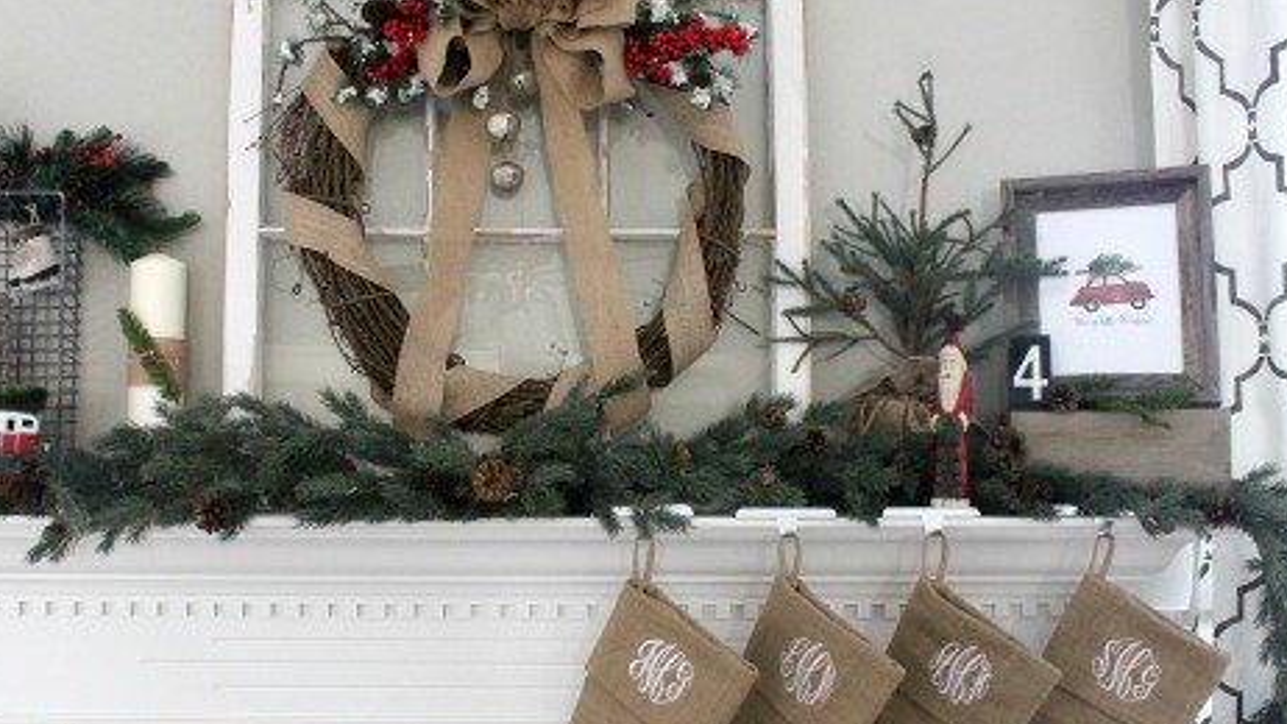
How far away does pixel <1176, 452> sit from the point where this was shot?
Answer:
About 1.53 meters
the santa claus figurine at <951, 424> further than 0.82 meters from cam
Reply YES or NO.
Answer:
YES
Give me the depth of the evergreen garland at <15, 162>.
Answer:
About 1.67 meters
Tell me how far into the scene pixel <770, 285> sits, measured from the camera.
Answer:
About 1.69 meters
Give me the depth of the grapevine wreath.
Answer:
About 1.64 meters
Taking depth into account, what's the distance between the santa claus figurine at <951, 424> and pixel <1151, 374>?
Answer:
About 0.32 meters
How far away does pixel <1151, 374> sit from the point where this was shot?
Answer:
About 1.60 meters
